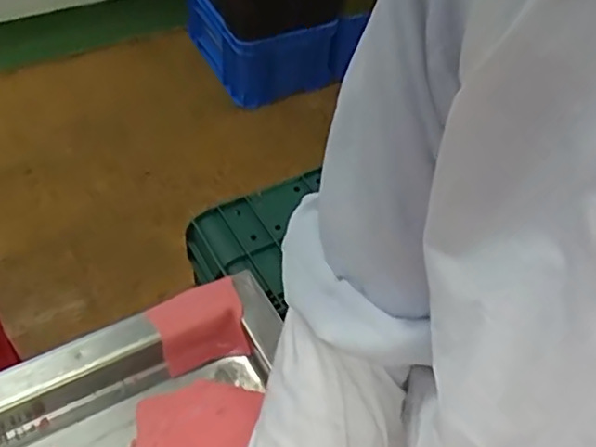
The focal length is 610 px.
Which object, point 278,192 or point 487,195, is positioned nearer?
point 487,195

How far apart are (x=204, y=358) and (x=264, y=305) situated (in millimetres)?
77

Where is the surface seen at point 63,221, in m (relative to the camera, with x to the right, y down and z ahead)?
(-0.615, -0.006, 1.595)

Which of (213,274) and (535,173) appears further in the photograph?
(213,274)

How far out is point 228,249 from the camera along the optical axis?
100.1cm

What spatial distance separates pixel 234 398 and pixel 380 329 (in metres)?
0.263

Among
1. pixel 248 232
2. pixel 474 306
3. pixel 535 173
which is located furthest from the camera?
pixel 248 232

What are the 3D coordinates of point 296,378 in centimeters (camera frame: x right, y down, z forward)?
(-0.1, 9.2, 35.8)

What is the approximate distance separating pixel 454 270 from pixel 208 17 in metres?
1.650

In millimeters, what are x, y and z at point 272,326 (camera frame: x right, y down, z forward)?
(-24, 97, 571)

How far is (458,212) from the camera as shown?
23.8 cm

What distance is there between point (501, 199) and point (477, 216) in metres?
0.014

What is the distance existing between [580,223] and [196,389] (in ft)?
1.446

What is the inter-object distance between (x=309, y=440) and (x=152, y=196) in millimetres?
1477

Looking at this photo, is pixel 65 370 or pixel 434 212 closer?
pixel 434 212

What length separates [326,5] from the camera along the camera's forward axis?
1.874 m

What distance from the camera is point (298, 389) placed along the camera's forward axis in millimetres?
356

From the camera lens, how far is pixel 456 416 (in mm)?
264

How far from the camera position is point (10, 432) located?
0.527m

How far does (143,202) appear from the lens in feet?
5.761

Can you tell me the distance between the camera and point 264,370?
0.582 meters

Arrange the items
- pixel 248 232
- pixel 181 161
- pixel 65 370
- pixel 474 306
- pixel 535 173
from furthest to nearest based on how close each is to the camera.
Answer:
pixel 181 161
pixel 248 232
pixel 65 370
pixel 474 306
pixel 535 173

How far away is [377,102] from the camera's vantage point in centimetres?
28.2
